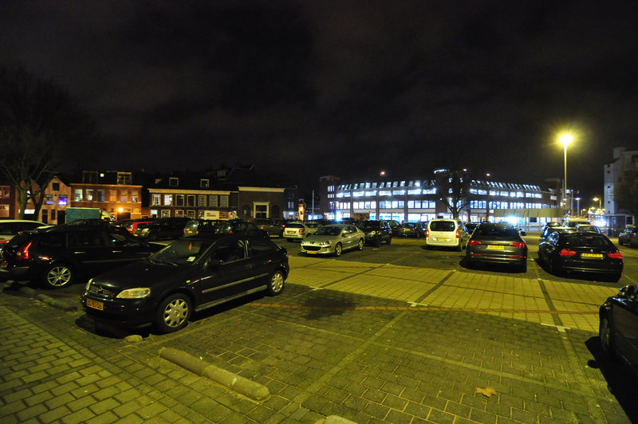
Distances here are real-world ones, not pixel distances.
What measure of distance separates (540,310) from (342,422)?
226 inches

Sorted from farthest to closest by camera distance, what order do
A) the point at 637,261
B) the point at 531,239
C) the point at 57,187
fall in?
the point at 57,187, the point at 531,239, the point at 637,261

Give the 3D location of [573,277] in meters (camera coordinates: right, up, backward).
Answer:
(8.35, -2.16, -10.09)

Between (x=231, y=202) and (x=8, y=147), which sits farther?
(x=231, y=202)

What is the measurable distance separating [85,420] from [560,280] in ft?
39.0

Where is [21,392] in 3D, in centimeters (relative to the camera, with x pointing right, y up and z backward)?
(-329, -200, -339)

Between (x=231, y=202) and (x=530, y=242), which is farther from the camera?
(x=231, y=202)

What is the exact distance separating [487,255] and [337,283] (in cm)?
563

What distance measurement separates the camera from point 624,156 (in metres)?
62.0

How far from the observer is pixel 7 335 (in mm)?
4973

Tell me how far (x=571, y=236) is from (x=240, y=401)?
1163cm

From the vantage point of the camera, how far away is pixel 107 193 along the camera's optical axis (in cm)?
4650

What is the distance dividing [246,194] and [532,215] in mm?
44568

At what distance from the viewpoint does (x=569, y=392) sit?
11.2ft

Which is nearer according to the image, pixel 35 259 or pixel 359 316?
pixel 359 316

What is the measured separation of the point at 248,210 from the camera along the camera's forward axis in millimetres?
53250

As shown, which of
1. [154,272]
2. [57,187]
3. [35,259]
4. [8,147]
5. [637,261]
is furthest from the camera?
[57,187]

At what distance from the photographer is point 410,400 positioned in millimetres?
3223

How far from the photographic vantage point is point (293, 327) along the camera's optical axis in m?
5.40

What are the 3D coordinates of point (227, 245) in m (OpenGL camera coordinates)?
(-1.89, -0.70, -6.35)

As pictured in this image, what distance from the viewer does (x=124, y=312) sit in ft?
15.2

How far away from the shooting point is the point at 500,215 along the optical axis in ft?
163

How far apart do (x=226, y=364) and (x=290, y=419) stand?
4.56 feet
